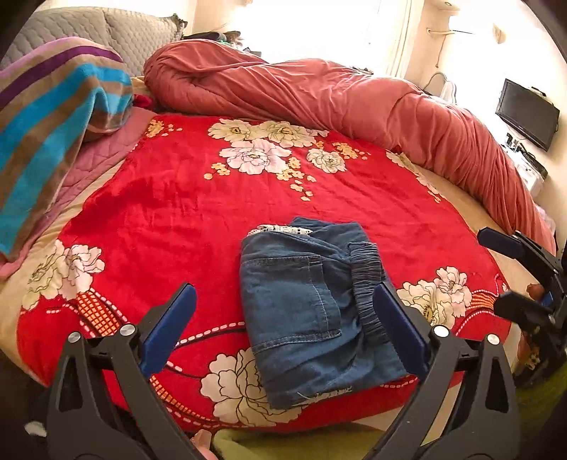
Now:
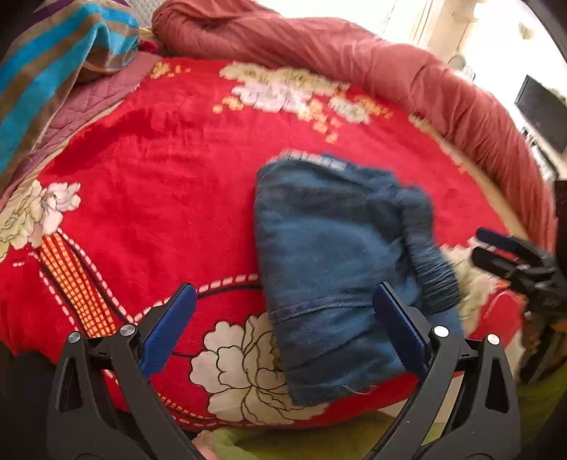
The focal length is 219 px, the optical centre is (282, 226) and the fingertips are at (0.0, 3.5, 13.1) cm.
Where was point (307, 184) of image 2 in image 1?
[278, 253]
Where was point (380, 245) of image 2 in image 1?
[332, 297]
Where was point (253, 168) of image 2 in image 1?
[239, 236]
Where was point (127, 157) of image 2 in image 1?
[136, 225]
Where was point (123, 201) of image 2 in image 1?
[139, 266]
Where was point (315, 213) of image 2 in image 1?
[284, 276]
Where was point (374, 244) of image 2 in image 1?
[326, 297]
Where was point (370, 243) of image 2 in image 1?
[322, 297]
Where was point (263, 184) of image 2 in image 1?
[245, 255]
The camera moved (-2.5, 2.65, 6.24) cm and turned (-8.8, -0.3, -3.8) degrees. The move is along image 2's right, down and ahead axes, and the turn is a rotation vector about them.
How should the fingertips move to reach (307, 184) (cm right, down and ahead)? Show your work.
Same point in image 1: (278, 253)
Lens distortion: small
Corrected for the turn = (278, 253) rotated by (8.8, 0.3, 3.8) degrees = (279, 219)
Parallax in y = 219 - 184 = 35 px
Pixels from centre = 219 - 226 = -7 px
Depth = (focal length * move down - pixels from centre * move ahead) / parallax = (219 * 2.65 - (-7) * 6.24) / 35 = (580.35 - (-43.68)) / 35 = 624.03 / 35 = 17.8 cm
Right of the camera = (x - centre x) * depth / focal length = (307 - 282) * 17.8 / 219 = 2.0 cm
Down from the camera = (y - centre y) * depth / focal length = (184 - 226) * 17.8 / 219 = -3.4 cm
From the fingertips = (right, down, depth) - fingertips = (2.0, -3.4, 17.8) - (0.0, 3.5, 13.1) = (2.0, -6.9, 4.7) cm
Would the fingertips close on that exact spot? no
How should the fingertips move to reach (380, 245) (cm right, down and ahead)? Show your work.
Same point in image 1: (332, 297)
Lens distortion: too large to triangulate
Depth by eye: about 14.0 cm
Right of the camera: about 6.7 cm
Down from the camera: about 1.4 cm
From the fingertips = (right, down, depth) - fingertips = (6.7, 1.4, 14.0) - (0.0, 3.5, 13.1) = (6.7, -2.1, 0.9) cm
Would the fingertips close on that exact spot? no
